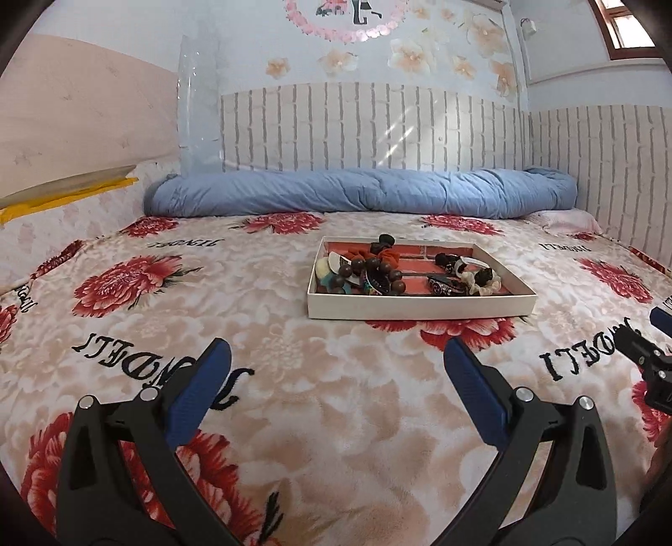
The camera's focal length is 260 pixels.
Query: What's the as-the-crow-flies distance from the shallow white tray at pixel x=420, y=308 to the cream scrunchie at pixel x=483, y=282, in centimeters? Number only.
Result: 14.2
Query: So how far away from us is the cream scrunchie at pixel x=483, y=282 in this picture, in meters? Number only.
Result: 0.358
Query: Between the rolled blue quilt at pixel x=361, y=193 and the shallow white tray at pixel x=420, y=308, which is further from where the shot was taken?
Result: rolled blue quilt
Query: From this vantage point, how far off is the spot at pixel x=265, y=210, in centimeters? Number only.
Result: 91.4
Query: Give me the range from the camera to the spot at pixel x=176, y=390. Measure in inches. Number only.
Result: 2.6
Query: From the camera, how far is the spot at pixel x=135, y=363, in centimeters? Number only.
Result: 21.0
